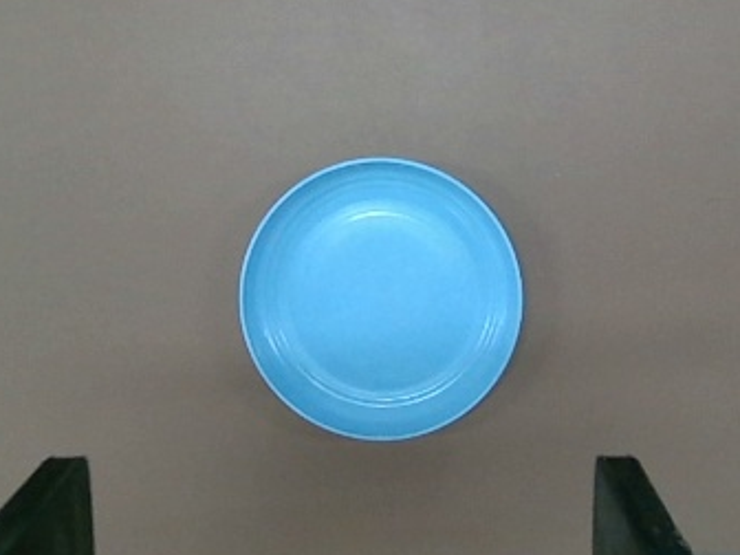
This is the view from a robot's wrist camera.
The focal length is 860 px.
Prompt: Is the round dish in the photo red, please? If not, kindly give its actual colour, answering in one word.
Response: Blue

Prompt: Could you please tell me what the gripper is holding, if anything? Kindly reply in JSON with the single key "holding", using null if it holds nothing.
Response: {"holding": null}

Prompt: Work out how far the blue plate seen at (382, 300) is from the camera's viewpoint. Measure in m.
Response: About 0.611 m

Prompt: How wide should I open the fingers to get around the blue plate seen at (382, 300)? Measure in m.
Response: About 0.198 m

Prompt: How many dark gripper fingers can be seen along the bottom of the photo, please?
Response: Two fingers

